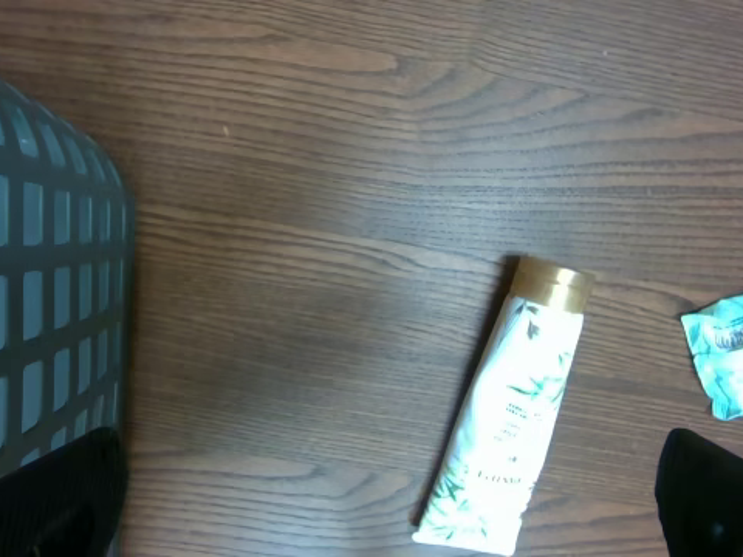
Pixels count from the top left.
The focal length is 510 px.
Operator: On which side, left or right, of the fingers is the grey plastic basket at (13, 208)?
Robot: left
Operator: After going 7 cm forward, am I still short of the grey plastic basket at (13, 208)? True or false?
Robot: true
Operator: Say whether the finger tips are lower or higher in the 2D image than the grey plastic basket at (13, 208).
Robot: lower
